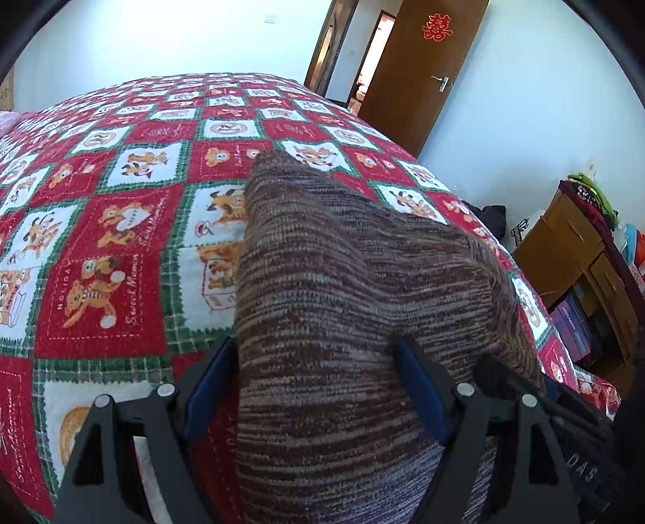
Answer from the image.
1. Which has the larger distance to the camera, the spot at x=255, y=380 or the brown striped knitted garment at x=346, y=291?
The brown striped knitted garment at x=346, y=291
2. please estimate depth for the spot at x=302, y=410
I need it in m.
0.072 meters
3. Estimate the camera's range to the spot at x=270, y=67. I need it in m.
1.436 meters
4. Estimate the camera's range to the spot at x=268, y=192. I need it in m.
0.129 meters
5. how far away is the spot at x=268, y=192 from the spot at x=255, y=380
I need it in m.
0.096 meters
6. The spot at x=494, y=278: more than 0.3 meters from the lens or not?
No
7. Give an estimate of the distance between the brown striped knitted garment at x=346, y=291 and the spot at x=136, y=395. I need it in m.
0.106 meters
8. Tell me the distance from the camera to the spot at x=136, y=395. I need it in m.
0.079 meters
